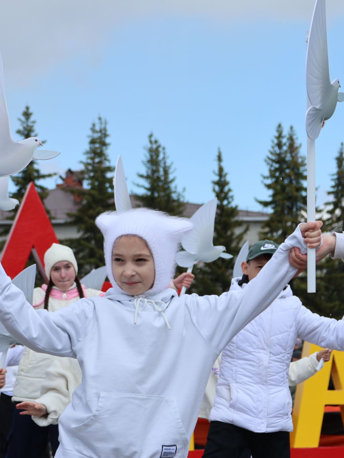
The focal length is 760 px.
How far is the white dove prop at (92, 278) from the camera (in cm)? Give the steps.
Edge pixels: (81, 278), (106, 278)
Physical size ≈ 24.1 cm
Size in the image = 106 - 81 = 25 px
Depth = focal length · physical size / size in the image = 760 · 24.1 / 25 = 732.6 cm
